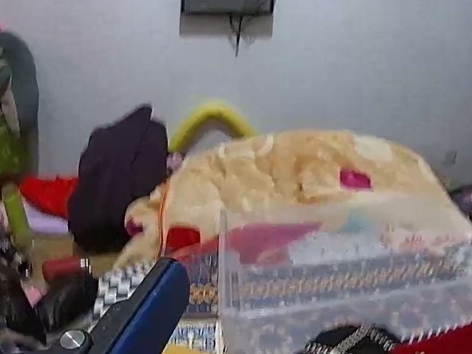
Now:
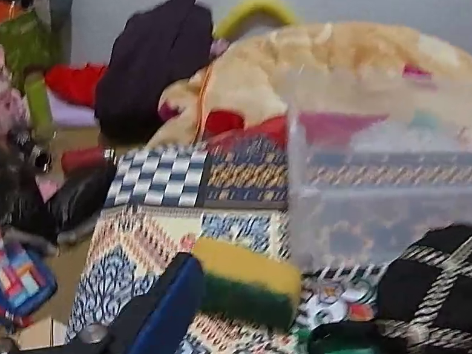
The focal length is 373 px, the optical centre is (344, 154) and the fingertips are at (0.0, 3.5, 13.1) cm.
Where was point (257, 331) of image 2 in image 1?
out of view
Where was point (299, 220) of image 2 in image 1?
[230, 329]
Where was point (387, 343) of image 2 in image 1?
out of view
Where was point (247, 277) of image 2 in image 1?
out of view
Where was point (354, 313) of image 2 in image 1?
out of view
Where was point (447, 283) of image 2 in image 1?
out of view
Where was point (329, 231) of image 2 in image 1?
[258, 333]
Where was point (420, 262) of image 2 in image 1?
out of view
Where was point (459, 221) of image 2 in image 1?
[351, 321]
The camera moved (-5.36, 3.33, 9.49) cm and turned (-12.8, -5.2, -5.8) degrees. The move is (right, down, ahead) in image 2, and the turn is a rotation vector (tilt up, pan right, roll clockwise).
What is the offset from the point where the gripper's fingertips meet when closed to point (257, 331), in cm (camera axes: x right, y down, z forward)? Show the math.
Match in image 1: out of view, so can't triangulate
Estimated depth ~ 19.6 cm
Right of the camera ~ -5.1 cm
Down from the camera ~ 10.4 cm
Offset = (right, down, depth) - fingertips = (-5.1, 10.4, 19.6) - (0.0, 3.5, 13.1) = (-5.1, 6.9, 6.5) cm
Is that point where the fingertips would close? no
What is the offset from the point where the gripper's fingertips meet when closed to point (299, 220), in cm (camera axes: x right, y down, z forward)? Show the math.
Match in image 1: (230, 329)
Lens distortion: too large to triangulate
Estimated depth ~ 20.1 cm
Right of the camera = (x - centre x) * depth / focal length = (299 - 344) * 20.1 / 373 = -2.4 cm
Down from the camera = (y - centre y) * depth / focal length = (220 - 154) * 20.1 / 373 = 3.6 cm
Offset = (right, down, depth) - fingertips = (-2.4, 3.6, 20.1) - (0.0, 3.5, 13.1) = (-2.4, 0.1, 7.0) cm
Is that point where the fingertips would close? no
